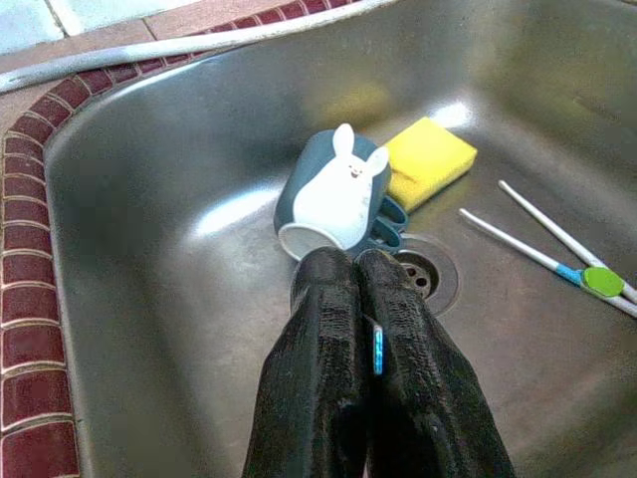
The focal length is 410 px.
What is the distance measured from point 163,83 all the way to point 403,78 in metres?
0.213

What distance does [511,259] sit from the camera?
1.056ft

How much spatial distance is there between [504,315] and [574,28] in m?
0.228

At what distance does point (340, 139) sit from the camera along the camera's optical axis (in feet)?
1.022

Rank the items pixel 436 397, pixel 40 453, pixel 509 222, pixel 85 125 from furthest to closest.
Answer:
pixel 509 222 → pixel 85 125 → pixel 40 453 → pixel 436 397

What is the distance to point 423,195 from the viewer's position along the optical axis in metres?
0.355

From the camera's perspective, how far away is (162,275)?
0.298m

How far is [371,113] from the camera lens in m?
0.382

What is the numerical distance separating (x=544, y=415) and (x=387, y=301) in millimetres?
247

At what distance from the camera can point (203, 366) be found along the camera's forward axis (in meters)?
0.271

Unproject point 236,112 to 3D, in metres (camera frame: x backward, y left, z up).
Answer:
(-0.312, 0.067, 0.098)

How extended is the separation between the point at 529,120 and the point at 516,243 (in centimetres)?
13.0

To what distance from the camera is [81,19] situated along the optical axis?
29.6cm

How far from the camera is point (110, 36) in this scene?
0.294 meters

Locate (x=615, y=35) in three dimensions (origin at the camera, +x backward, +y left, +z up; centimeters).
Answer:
(-28.9, -21.1, 14.6)

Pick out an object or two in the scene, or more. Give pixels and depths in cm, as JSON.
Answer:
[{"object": "drain", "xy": [427, 274], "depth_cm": 32.7}, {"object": "yellow sponge", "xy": [427, 160], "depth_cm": 36.9}, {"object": "blue-and-white rabbit mug", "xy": [333, 193], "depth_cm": 28.8}]

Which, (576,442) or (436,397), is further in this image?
(576,442)

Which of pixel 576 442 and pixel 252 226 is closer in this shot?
pixel 576 442
